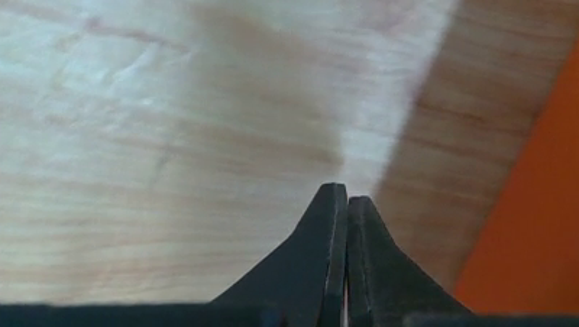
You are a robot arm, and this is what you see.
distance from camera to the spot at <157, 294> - 17.5 centimetres
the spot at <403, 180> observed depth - 16.7 centimetres
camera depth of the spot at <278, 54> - 14.8 centimetres
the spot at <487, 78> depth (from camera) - 15.6 centimetres
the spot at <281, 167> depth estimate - 16.1 centimetres
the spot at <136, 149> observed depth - 15.5 centimetres
